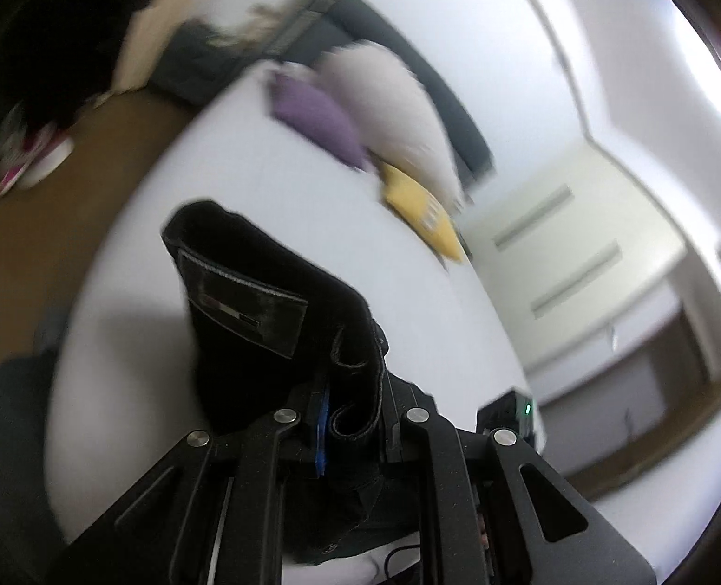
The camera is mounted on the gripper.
What's farther from the viewpoint: the pillows at [391, 112] or the surface at [528, 159]? (Use not visible if it's out of view.) -> the surface at [528, 159]
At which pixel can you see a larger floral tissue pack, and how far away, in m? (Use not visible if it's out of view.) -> not visible
